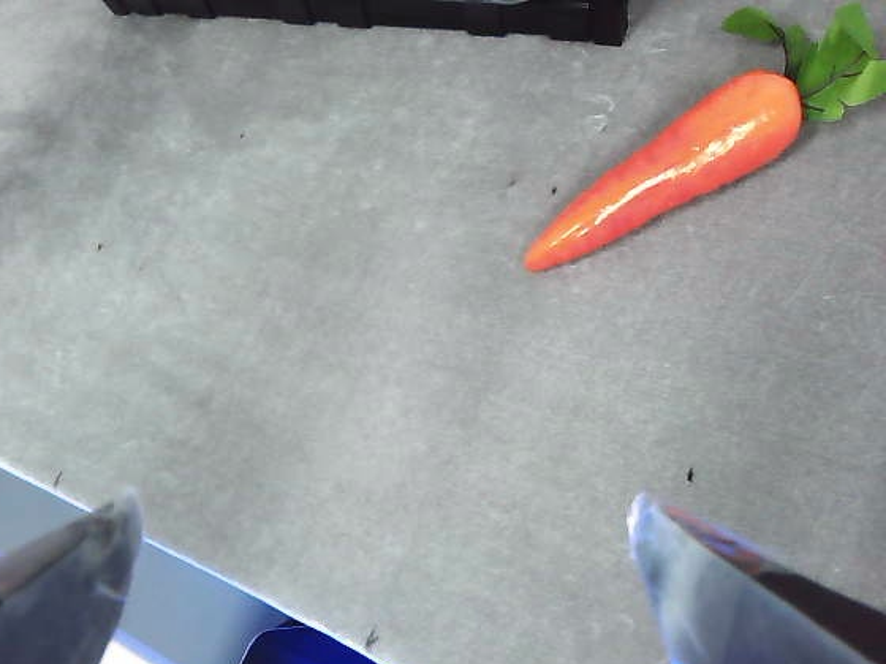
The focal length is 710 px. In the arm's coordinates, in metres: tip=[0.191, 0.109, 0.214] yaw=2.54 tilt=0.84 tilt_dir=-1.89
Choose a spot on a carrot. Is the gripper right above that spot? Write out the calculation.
Carrot: at (747, 122)
Going straight down, the gripper lands at: (527, 625)
Error right in the image ~ 0.119 m
Error up in the image ~ 0.209 m
Image right, in the arm's axes = (cos(yaw), sin(yaw)) = (cos(2.54), sin(2.54)) = (-0.824, 0.566)
Image up, in the arm's axes = (-sin(yaw), cos(yaw)) = (-0.566, -0.824)
Move = error right * image right + error up * image up = 0.119 * (-0.824, 0.566) + 0.209 * (-0.566, -0.824) = (-0.216, -0.105) m
Goal = tip + move = (0.191, 0.109) + (-0.216, -0.105) = (-0.025, 0.004) m
Length of the move = sqrt((-0.216)**2 + (-0.105)**2) = 0.240 m
Lined up (within 0.02 m)? 0.240 >= 0.02, so no
